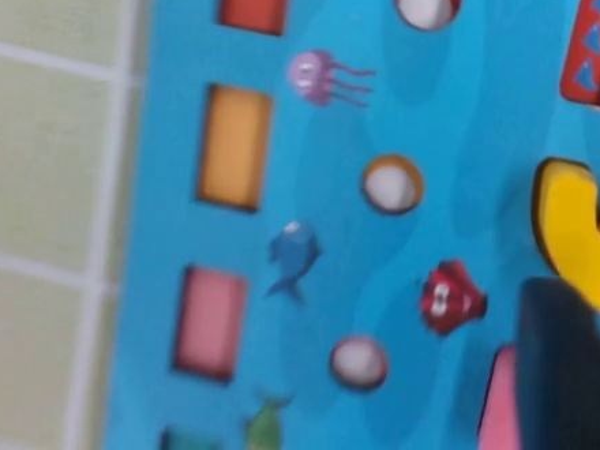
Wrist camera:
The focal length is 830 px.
Query: What width must the gripper clear to close on the pink block near (214, 296)?
Result: 1.4 cm
Query: Before I go further, how long is the pink block near (214, 296)?
Result: 2.5 cm
